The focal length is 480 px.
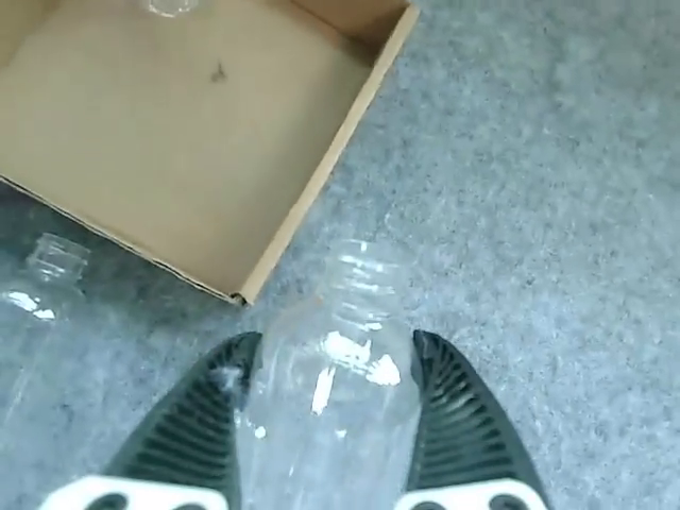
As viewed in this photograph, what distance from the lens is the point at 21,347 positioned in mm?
194

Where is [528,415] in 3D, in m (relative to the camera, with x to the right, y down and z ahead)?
(0.085, 0.078, 0.233)

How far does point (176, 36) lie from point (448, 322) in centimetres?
19.1

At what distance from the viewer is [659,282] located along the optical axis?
26.2cm

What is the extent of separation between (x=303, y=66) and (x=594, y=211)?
17.4 centimetres

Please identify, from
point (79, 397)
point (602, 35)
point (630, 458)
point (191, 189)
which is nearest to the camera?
point (79, 397)

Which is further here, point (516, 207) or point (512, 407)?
point (516, 207)

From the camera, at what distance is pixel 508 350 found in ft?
0.777

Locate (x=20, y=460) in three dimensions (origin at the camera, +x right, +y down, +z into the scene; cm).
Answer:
(-13.0, 8.1, 18.7)

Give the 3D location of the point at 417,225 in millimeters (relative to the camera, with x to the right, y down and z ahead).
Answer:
(33, -15, 240)

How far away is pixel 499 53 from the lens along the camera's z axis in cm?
27.1

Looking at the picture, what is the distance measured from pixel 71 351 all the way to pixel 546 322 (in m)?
0.219

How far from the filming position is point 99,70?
0.221m

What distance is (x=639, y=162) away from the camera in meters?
0.276

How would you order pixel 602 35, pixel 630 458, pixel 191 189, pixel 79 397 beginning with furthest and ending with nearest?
pixel 602 35 > pixel 630 458 > pixel 191 189 > pixel 79 397

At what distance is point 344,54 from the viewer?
0.248 metres

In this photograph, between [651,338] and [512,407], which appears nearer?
[512,407]

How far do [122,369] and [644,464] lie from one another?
25.2cm

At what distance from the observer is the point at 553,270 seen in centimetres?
25.0

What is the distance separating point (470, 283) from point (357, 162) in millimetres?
83

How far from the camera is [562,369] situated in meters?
0.241

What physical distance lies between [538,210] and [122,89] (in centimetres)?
21.4

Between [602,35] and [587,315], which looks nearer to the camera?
[587,315]
